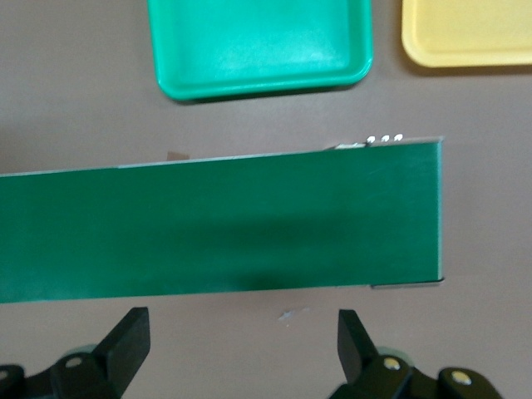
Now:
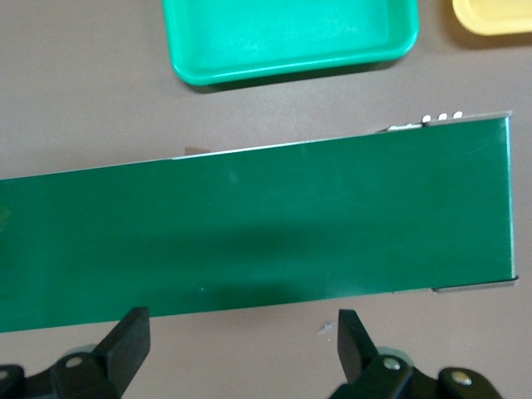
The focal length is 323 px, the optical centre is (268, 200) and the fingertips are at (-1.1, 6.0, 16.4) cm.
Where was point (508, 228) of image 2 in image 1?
[436, 236]
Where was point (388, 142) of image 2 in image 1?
[336, 158]
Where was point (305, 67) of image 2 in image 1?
[274, 87]
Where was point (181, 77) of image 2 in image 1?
[165, 92]
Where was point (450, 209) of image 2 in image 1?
[387, 217]
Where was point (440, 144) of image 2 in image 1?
[380, 162]
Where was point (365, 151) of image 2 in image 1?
[316, 165]
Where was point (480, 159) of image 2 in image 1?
[415, 177]
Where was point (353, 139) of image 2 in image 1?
[306, 154]
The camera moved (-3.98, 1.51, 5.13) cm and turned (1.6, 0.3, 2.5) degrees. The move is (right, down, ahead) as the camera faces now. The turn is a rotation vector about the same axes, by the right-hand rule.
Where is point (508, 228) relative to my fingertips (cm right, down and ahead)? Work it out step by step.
Match in image 1: (436, 236)
Lens distortion: small
Without the rotation = (436, 236) rotated by (-1.6, -0.3, -2.5) degrees = (436, 238)
Parallax in x = 436 - 508 = -72 px
Pixels from centre = 436 - 268 = 168 px
Depth = (focal length · move right - pixels from centre · move ahead) / parallax = (323 · (-3.98) - 168 · 5.13) / (-72) = (-1285.54 - 861.84) / (-72) = -2147.38 / (-72) = 29.8 cm
Right of the camera ≈ 22.4 cm
Down from the camera ≈ 2.6 cm
From the fingertips = (right, down, depth) - fingertips = (22.4, 2.6, 29.8) - (-1.1, 6.0, 16.4) = (23.5, -3.4, 13.4) cm
Would the fingertips close on that exact spot? no
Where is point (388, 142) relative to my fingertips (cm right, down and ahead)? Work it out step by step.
Match in image 1: (336, 158)
Lens distortion: small
Without the rotation = (336, 158) rotated by (-1.6, -0.3, -2.5) degrees = (332, 164)
Parallax in x = 332 - 388 = -56 px
Pixels from centre = 332 - 268 = 64 px
Depth = (focal length · move right - pixels from centre · move ahead) / parallax = (323 · (-3.98) - 64 · 5.13) / (-56) = (-1285.54 - 328.32) / (-56) = -1613.86 / (-56) = 28.8 cm
Right of the camera = (x - centre x) · depth / focal length = (388 - 268) · 28.8 / 323 = 10.7 cm
Down from the camera = (y - centre y) · depth / focal length = (142 - 200) · 28.8 / 323 = -5.2 cm
From the fingertips = (right, down, depth) - fingertips = (10.7, -5.2, 28.8) - (-1.1, 6.0, 16.4) = (11.8, -11.2, 12.4) cm
Would the fingertips close on that exact spot? no
